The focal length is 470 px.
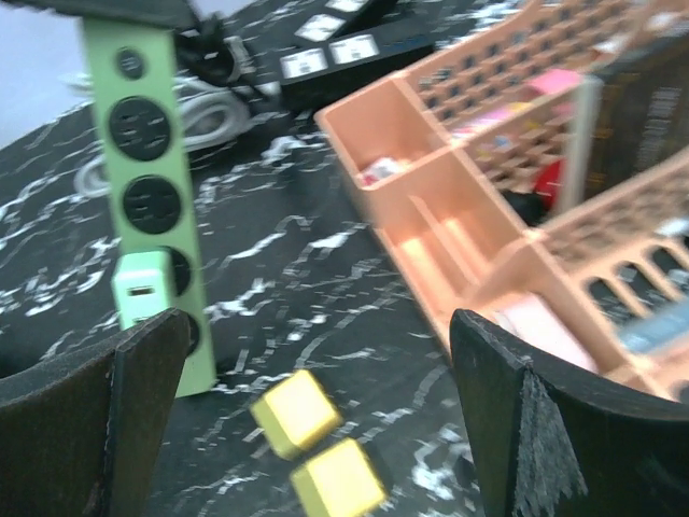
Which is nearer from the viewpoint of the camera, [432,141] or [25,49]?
[432,141]

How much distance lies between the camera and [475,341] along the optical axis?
120 millimetres

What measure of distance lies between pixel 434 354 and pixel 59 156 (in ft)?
1.599

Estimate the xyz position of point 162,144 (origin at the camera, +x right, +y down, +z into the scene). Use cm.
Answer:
(-11.0, -6.8, 27.9)

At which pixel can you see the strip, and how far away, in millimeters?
(148, 162), 280 millimeters

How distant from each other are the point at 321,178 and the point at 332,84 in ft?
0.314

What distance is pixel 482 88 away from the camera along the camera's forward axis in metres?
0.376

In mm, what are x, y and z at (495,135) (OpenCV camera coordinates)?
(97, -79, 300)

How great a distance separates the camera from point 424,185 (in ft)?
1.018

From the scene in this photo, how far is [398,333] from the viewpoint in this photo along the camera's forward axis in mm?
335

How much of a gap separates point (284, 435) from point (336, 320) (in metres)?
0.094

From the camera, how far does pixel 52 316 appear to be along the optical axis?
42.3 cm

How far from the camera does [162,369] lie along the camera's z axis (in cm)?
12.7

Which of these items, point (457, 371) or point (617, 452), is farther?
point (457, 371)

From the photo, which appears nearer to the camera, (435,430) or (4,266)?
(435,430)

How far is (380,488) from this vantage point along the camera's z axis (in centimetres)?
26.9

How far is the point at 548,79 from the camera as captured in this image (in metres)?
0.360

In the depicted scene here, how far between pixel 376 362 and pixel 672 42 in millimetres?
244
